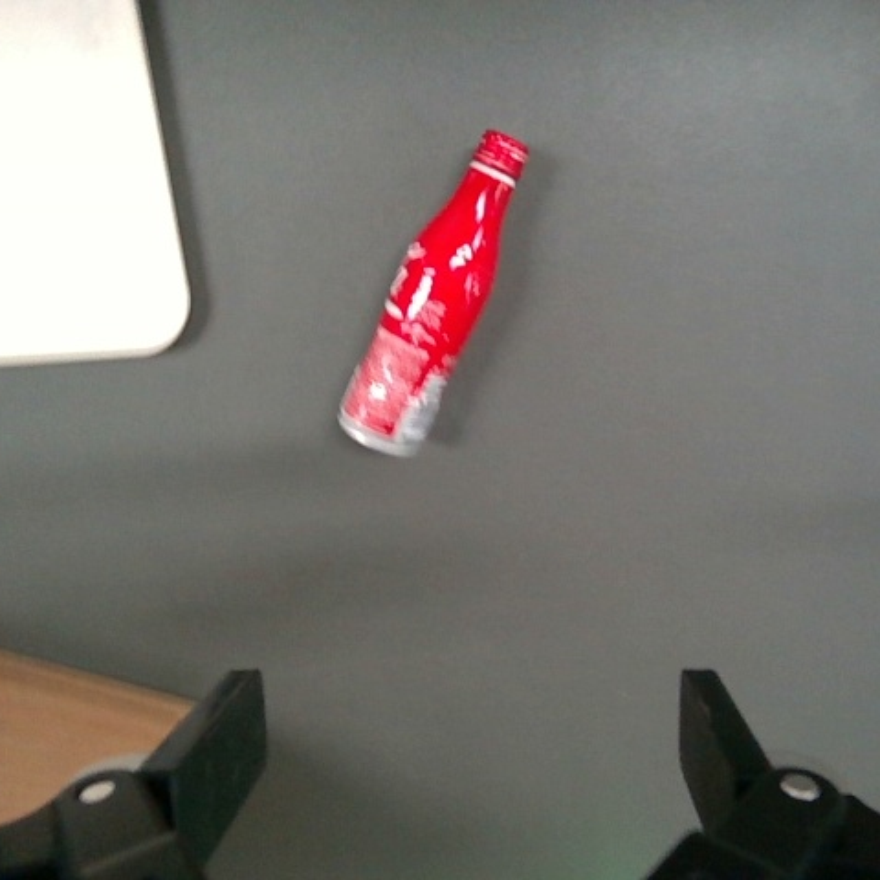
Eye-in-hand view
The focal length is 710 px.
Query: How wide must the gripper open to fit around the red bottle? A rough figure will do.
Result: 5 centimetres
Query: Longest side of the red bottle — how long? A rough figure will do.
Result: 19 centimetres
